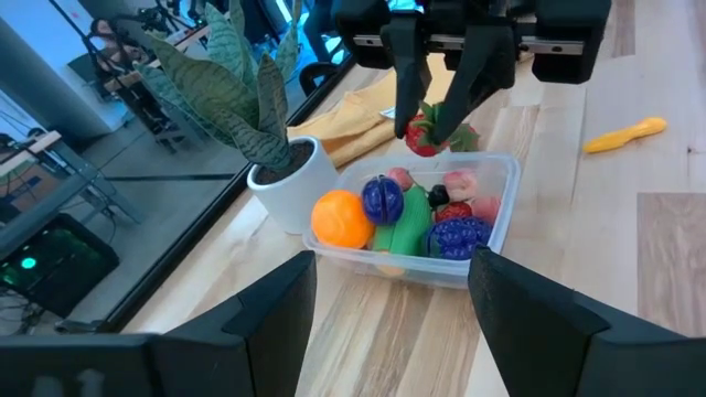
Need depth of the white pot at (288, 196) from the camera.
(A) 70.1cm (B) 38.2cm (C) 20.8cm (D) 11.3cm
B
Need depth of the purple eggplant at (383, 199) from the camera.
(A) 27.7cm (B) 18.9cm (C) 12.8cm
A
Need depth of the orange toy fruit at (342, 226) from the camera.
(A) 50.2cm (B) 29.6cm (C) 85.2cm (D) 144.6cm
B
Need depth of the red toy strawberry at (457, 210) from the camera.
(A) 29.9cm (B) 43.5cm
A
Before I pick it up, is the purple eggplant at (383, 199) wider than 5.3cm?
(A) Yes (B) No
B
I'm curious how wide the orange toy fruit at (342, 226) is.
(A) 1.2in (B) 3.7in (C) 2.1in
C
